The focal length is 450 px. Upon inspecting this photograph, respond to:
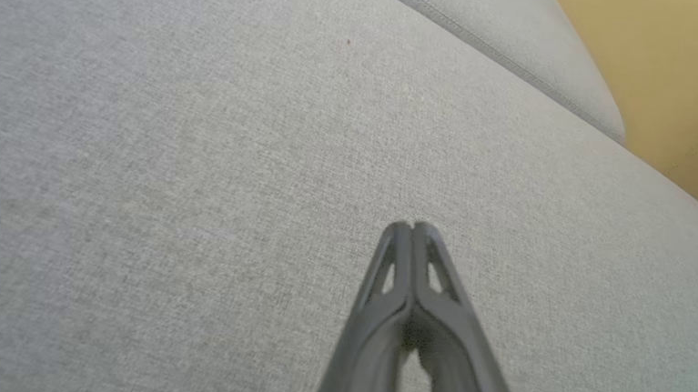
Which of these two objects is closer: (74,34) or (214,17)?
(74,34)

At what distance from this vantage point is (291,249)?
19.5 centimetres

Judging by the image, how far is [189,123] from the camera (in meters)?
0.208

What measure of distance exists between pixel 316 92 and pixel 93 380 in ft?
0.565

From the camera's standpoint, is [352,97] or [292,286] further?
[352,97]

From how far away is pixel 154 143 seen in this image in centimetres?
19.5

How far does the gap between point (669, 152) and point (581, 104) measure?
0.592 feet

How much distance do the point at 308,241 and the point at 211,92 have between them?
89 millimetres

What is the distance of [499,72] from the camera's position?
44.0 cm

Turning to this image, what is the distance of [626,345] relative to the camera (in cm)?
26.0

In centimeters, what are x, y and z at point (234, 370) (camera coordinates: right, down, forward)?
(-3.9, 6.0, 16.3)

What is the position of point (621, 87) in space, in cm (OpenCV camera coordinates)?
(55.8, -22.1, 84.3)

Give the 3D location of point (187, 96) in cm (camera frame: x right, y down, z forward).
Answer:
(-7.5, -4.7, 21.7)

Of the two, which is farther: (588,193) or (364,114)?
(588,193)

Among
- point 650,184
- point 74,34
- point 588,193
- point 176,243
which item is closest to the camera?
point 176,243

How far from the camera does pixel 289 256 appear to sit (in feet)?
0.633

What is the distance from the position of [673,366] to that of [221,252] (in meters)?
0.289

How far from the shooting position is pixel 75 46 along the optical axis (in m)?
0.208

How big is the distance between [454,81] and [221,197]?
235mm

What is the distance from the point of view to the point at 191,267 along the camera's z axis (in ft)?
0.571

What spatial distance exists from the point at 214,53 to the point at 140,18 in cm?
3.9

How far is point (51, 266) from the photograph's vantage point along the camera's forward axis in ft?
0.511

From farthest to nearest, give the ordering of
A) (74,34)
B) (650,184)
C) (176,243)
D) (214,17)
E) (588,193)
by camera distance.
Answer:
(650,184)
(588,193)
(214,17)
(74,34)
(176,243)
